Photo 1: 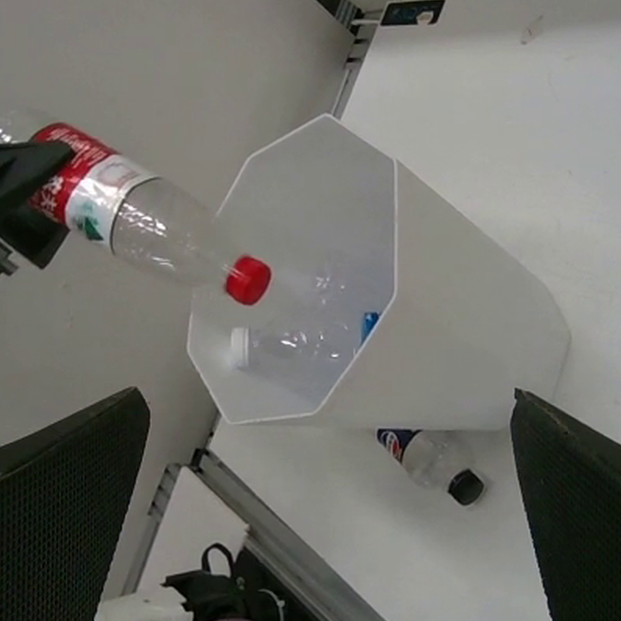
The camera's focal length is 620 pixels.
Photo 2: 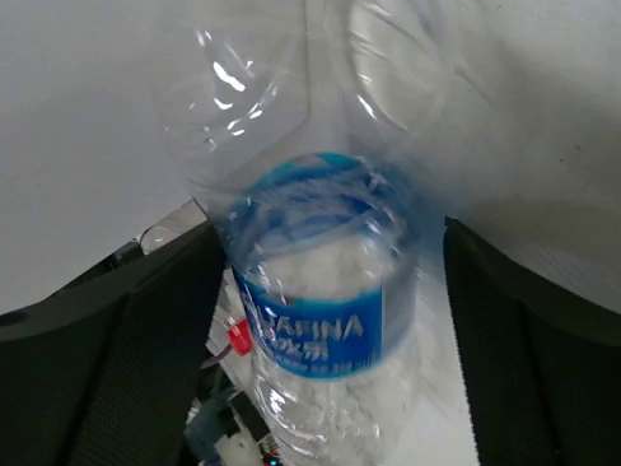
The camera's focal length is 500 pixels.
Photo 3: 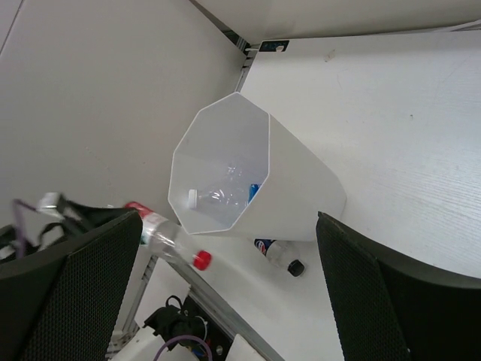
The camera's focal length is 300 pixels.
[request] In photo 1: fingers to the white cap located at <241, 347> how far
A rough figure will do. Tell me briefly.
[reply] 34cm, roughly.
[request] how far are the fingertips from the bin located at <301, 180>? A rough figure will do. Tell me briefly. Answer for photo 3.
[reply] Estimated at 30cm.
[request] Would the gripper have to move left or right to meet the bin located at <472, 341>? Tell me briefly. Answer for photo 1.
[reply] Right, I think.
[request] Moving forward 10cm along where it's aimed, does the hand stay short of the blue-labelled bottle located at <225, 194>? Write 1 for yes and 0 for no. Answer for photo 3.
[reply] 1
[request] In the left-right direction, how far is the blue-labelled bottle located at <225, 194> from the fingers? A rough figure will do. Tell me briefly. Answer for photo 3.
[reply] About 2cm left, I think.
